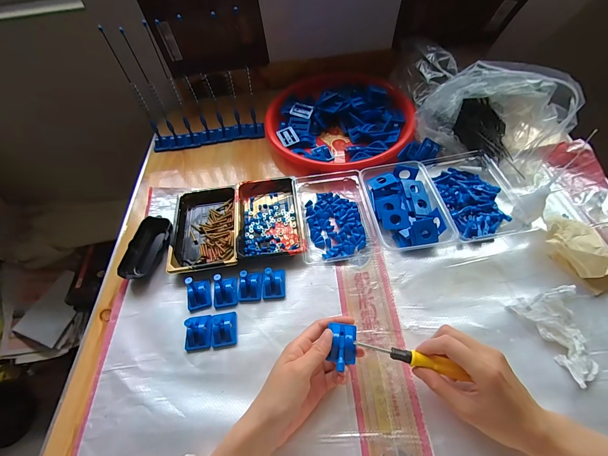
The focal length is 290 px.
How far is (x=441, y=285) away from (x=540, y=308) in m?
0.117

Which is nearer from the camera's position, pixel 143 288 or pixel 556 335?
pixel 556 335

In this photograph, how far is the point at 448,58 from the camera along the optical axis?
552mm

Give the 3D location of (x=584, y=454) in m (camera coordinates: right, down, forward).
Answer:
(0.264, 0.213, 0.276)

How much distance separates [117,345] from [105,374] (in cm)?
3.7

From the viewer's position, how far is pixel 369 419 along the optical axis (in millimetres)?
337

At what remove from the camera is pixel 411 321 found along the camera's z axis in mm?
395

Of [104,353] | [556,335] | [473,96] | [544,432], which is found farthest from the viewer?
[473,96]

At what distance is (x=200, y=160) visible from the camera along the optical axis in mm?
635

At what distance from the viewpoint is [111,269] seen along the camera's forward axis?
47.5cm

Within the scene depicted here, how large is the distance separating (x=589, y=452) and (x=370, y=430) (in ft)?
0.661

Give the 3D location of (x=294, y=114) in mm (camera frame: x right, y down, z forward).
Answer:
(-21, -246, 635)

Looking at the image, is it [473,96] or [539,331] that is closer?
[539,331]

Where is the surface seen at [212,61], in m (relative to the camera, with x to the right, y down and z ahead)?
(-0.213, -0.391, 0.688)

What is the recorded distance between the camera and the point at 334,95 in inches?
24.19

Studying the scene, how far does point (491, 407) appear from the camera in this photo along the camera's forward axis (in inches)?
11.32

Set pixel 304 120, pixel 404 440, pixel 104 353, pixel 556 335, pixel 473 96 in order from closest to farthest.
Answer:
pixel 404 440, pixel 556 335, pixel 104 353, pixel 473 96, pixel 304 120

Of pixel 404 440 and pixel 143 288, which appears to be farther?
pixel 143 288

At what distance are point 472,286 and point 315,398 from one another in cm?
26.7

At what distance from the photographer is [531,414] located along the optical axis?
286mm

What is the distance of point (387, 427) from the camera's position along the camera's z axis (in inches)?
13.02

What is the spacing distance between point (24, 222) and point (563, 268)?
1.368 meters

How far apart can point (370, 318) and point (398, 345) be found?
1.90 inches
